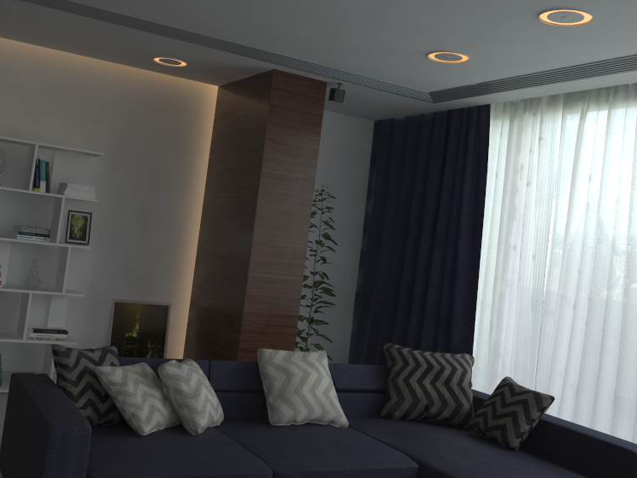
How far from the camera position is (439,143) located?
246 inches

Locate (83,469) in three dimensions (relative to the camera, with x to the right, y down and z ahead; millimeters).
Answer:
(-939, 915, 3059)

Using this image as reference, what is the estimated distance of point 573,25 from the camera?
3694 millimetres

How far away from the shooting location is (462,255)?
5898 millimetres

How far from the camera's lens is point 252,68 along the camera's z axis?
18.1 ft

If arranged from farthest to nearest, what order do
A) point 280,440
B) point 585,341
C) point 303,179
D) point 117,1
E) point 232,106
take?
point 232,106
point 303,179
point 585,341
point 117,1
point 280,440

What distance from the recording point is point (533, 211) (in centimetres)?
543

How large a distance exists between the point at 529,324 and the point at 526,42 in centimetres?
215

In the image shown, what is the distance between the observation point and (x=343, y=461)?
372 cm

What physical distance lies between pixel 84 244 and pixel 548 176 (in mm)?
3527

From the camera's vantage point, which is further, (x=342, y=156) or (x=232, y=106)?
(x=342, y=156)

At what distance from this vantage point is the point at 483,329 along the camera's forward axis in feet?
18.9

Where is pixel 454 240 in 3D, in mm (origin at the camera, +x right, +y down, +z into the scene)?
(1079, 11, 6029)

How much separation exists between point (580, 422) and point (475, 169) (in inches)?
80.1

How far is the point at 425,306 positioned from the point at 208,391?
104 inches

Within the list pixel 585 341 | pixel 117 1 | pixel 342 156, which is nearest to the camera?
pixel 117 1

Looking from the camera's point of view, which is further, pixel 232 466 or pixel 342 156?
pixel 342 156

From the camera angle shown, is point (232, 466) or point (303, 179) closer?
point (232, 466)

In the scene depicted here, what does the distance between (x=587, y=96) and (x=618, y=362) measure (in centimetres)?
176

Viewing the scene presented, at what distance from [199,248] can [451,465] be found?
10.2 ft

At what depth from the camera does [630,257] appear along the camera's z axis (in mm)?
4659

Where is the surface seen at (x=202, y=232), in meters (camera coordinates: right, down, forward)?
(-0.96, -0.06, 6.25)

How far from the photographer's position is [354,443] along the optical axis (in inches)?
158
